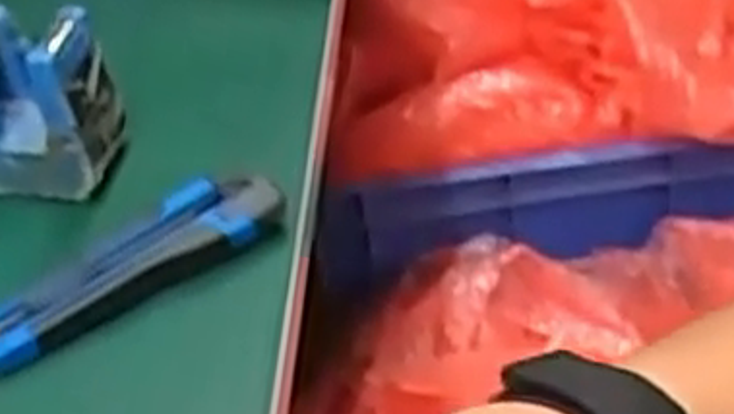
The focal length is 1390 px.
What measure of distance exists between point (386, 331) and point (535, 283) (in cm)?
13.8

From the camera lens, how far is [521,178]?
4.104 ft

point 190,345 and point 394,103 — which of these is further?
point 394,103

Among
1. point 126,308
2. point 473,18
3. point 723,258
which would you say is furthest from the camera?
point 473,18

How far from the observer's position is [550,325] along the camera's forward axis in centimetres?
120.8

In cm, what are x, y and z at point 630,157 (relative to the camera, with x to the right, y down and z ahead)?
(23.7, -4.4, 125.0)

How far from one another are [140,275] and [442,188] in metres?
0.68

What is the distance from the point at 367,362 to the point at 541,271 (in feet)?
0.56

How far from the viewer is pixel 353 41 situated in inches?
49.17

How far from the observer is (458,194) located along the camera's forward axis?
1.25 meters

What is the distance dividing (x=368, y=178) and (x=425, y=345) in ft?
0.51

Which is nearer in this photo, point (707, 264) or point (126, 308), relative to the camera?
point (126, 308)

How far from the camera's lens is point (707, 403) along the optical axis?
0.37 m

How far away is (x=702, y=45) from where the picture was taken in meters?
1.24

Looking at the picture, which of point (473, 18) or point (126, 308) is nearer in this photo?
point (126, 308)

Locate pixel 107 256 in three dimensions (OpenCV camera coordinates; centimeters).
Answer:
(-11.0, 2.1, 59.2)

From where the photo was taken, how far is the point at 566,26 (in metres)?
1.27

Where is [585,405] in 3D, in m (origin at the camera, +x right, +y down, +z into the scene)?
(0.052, 0.047, 0.332)

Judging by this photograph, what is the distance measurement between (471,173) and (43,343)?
2.334 feet

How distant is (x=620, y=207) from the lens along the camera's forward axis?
1.28 m

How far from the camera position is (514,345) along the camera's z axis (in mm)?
1198

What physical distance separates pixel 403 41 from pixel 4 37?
0.66 m

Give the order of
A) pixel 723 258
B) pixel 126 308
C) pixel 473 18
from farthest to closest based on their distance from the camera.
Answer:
pixel 473 18 > pixel 723 258 > pixel 126 308
